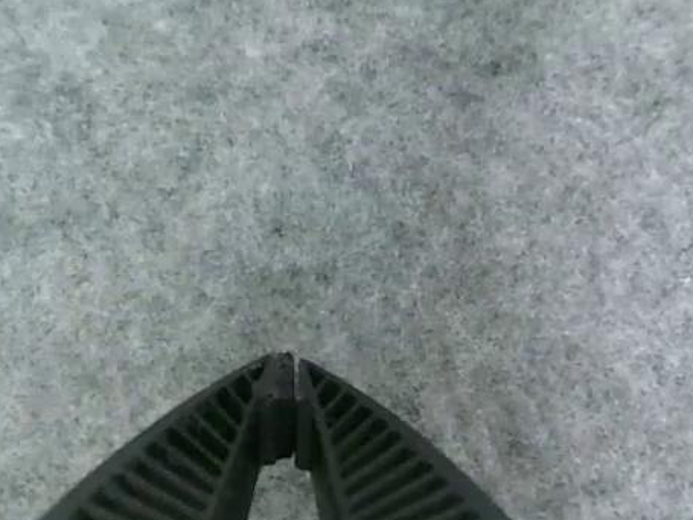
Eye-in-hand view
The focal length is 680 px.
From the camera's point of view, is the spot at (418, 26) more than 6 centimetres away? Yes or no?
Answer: yes
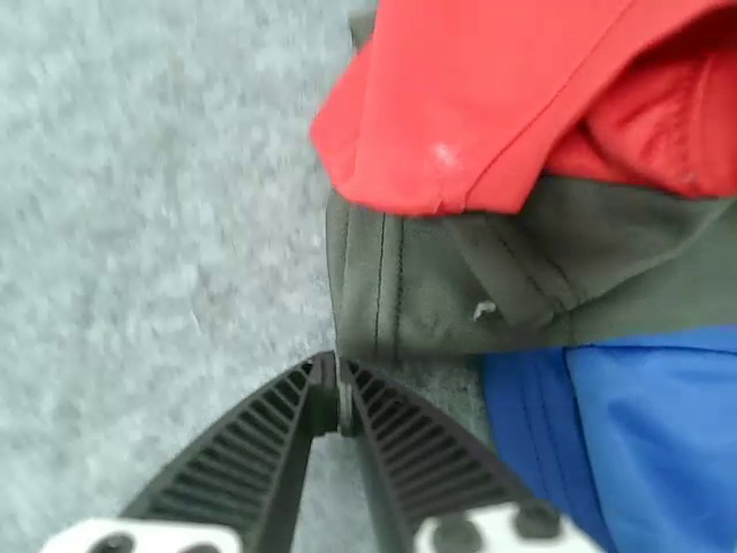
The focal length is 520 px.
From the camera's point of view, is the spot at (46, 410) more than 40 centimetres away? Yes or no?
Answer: no
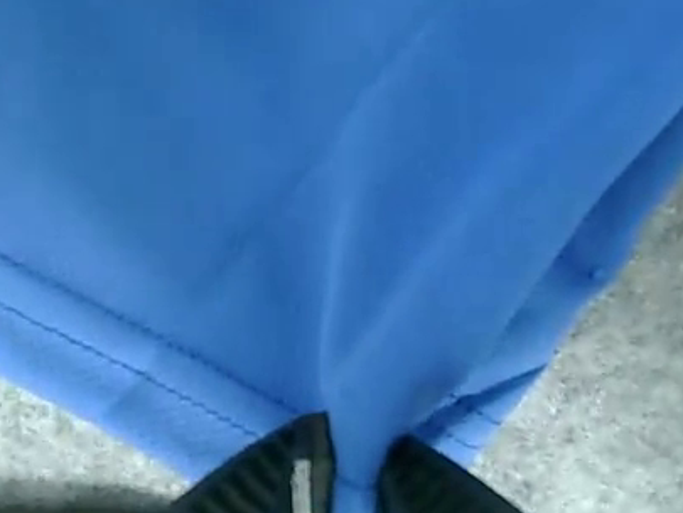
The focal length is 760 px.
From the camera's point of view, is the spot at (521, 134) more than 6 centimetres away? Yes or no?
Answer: yes
